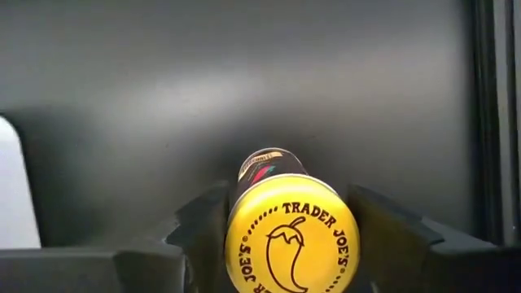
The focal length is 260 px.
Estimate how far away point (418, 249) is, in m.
0.064
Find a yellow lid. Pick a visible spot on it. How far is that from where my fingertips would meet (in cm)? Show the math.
Where the fingertips would meet: at (289, 193), depth ≈ 10.9 cm
Yellow lid: at (291, 247), depth ≈ 8.3 cm
Ahead = object depth − fingertip depth = 8.3 − 10.9 = -2.6 cm
Right of the fingertips ≈ -0.2 cm
Down from the fingertips ≈ 1.3 cm
Total distance = √(ahead² + right² + down²) = √((-2.6)² + (-0.2)² + 1.3²) = 2.9 cm
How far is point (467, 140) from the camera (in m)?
0.198
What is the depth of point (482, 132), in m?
0.197
